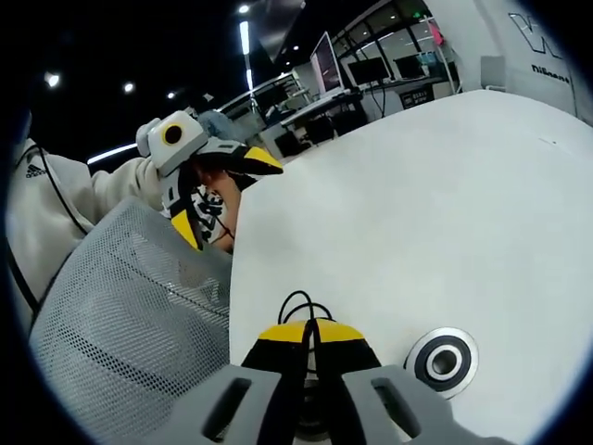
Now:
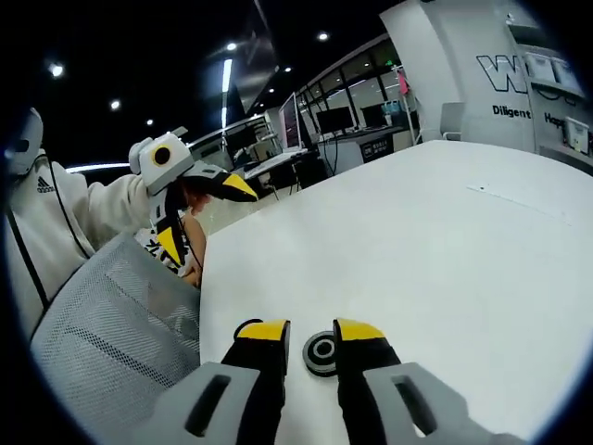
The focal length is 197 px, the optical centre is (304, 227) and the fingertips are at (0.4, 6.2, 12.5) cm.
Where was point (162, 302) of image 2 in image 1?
[188, 274]
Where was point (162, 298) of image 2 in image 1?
[187, 270]
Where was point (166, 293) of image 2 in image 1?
[190, 265]
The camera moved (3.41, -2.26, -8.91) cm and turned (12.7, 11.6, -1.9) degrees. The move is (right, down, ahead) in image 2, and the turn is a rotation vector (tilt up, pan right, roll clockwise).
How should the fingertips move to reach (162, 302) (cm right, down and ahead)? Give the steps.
Match in image 1: (188, 274)
Lens distortion: too large to triangulate
Depth by eye ≈ 23.2 cm
Right of the camera ≈ -22.2 cm
Down from the camera ≈ 11.7 cm
From the fingertips = (right, down, depth) - fingertips = (-22.2, 11.7, 23.2) - (0.4, 6.2, 12.5) = (-22.6, 5.5, 10.7) cm
If I closed now, would that point be between the fingertips? no
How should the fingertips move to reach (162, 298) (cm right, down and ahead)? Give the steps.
Match in image 1: (187, 270)
Lens distortion: too large to triangulate
Depth by eye ≈ 23.8 cm
Right of the camera ≈ -22.5 cm
Down from the camera ≈ 11.2 cm
From the fingertips = (right, down, depth) - fingertips = (-22.5, 11.2, 23.8) - (0.4, 6.2, 12.5) = (-22.9, 5.0, 11.3) cm
If I closed now, would that point be between the fingertips? no
